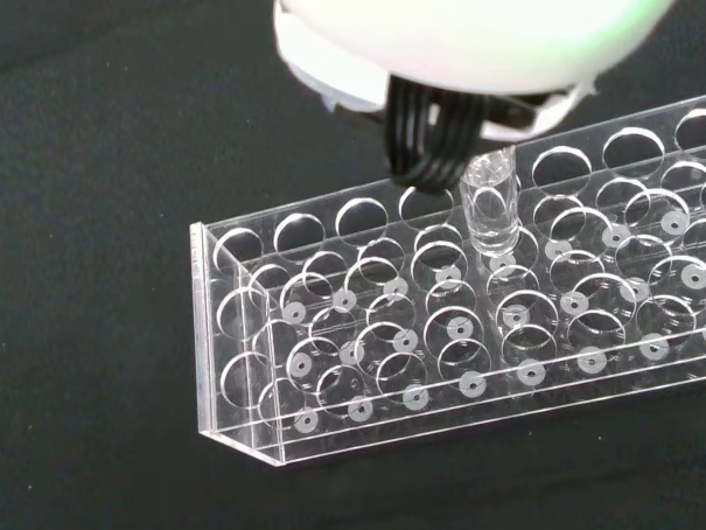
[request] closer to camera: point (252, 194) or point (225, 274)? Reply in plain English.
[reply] Checking point (252, 194) against point (225, 274), the one with less depth is point (225, 274).
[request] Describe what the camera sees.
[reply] A clear plastic rack with rows of round holes sits on a dark surface and runs off the right side of the view. A clear tube stands in one of the holes in the back row. Part of a white gripper with black ribbed fingertips hangs over the scene from the top.
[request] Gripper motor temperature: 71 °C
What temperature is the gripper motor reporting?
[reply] 71 °C
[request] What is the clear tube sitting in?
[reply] A hole in the clear plastic rack
